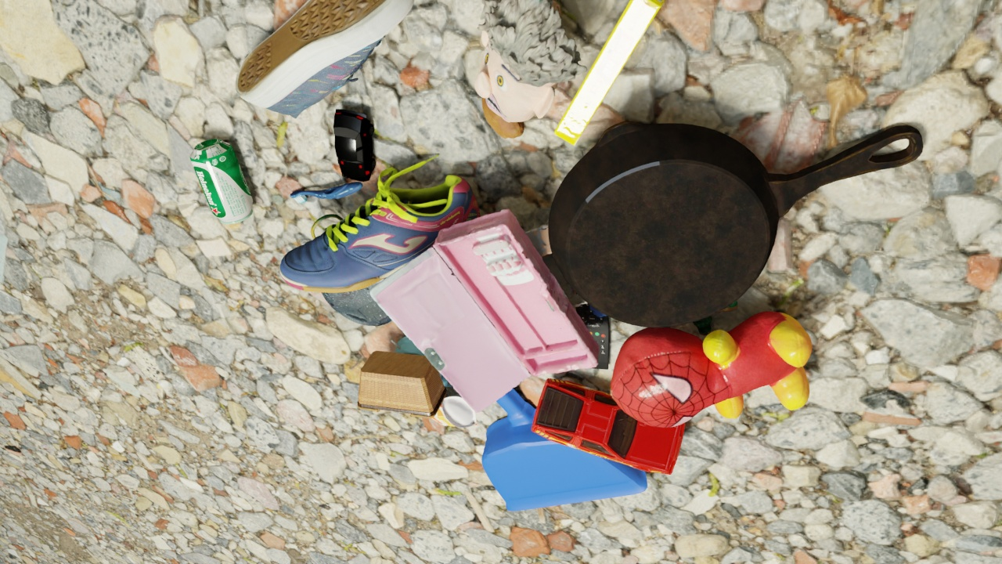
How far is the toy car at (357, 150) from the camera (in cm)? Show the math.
Edge pixels: (351, 110), (355, 181)
True size across the view ~ 8.2 cm
Size in the image = sqrt((355 - 351)**2 + (181 - 110)**2) = 71 px
Focal length ~ 720 px
Depth = focal length * true size / size in the image = 720 * 8.2 / 71 = 83.2 cm
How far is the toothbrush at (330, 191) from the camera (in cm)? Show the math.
Edge pixels: (290, 197), (362, 186)
True size across the view ~ 8.9 cm
Size in the image = sqrt((362 - 290)**2 + (197 - 186)**2) = 73 px
Depth = focal length * true size / size in the image = 720 * 8.9 / 73 = 87.8 cm
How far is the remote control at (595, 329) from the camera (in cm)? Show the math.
Edge pixels: (584, 302), (607, 368)
True size across the view ~ 8.6 cm
Size in the image = sqrt((607 - 584)**2 + (368 - 302)**2) = 70 px
Depth = focal length * true size / size in the image = 720 * 8.6 / 70 = 88.5 cm
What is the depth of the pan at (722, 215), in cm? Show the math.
Edge pixels: (580, 158), (913, 161)
True size across the view ~ 32.1 cm
Size in the image = sqrt((913 - 580)**2 + (161 - 158)**2) = 333 px
Depth = focal length * true size / size in the image = 720 * 32.1 / 333 = 69.4 cm
